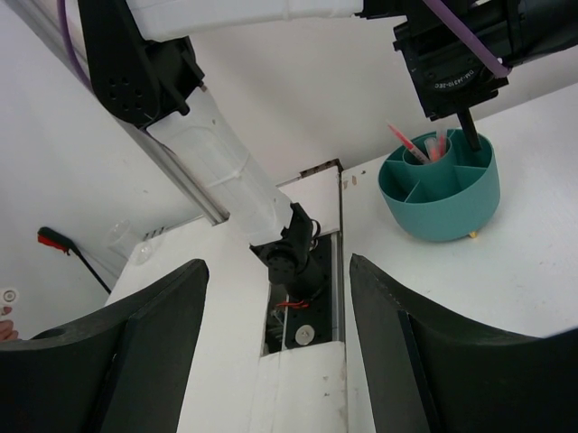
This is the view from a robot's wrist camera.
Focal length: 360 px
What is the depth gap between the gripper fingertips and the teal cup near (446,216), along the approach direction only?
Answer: The teal cup near (446,216): 20.1 centimetres.
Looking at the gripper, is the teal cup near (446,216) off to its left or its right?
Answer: Confirmed: right.
